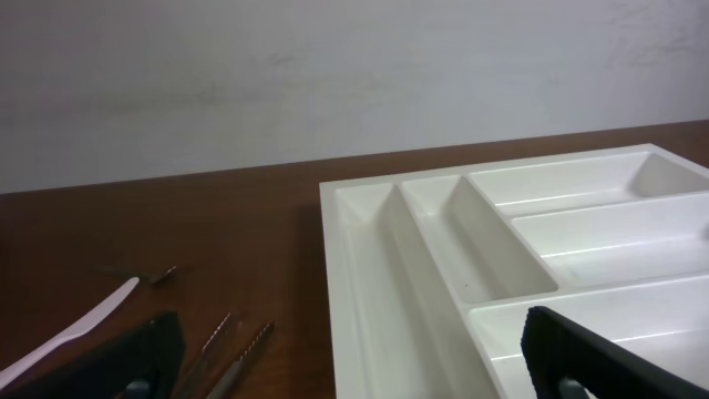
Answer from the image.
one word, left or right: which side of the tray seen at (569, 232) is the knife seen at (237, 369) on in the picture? Left
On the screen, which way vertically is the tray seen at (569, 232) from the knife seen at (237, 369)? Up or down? Up
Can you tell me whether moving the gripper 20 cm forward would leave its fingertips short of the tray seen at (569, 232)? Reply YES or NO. YES
